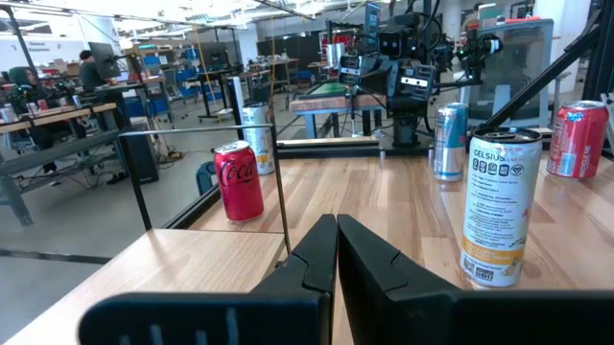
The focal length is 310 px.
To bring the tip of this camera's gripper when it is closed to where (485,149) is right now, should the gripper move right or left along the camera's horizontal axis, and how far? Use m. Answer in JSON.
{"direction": "right", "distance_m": 0.148}

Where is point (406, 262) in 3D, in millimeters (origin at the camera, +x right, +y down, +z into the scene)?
(22, 19, 70)

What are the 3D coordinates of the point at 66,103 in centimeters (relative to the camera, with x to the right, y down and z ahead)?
(-270.1, -80.9, 342.7)

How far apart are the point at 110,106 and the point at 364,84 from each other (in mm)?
3798

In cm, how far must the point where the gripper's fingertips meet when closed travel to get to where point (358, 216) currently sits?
39.0

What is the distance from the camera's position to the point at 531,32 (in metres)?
2.234

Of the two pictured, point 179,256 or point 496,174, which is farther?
point 179,256

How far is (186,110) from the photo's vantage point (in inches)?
204.50

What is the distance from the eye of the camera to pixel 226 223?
0.513 m

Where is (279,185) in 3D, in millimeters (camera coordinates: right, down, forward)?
(-33, 11, 355)

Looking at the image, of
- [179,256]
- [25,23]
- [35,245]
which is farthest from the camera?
[25,23]

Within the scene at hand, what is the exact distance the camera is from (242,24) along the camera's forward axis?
183.34 inches

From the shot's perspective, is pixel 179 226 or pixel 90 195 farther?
pixel 90 195

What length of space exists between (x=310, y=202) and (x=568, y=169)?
433 millimetres

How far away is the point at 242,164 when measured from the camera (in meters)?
0.479

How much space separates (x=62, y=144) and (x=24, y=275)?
1662 millimetres

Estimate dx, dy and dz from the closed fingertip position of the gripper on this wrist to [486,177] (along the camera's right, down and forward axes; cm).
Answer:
(15.2, -1.7, 17.2)

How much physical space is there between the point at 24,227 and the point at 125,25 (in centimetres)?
320.1

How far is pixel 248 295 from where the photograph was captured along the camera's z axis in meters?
0.035

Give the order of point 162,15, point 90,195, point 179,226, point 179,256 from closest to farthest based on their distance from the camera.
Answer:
point 179,256
point 179,226
point 90,195
point 162,15

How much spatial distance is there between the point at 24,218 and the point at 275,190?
333.9cm

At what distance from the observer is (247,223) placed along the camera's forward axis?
506 mm

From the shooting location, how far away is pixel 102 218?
268.7 centimetres

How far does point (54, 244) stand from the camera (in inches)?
92.64

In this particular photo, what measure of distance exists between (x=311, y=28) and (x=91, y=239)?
12.867 feet

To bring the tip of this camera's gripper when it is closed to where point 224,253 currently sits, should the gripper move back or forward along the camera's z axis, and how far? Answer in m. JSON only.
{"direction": "forward", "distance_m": 0.243}
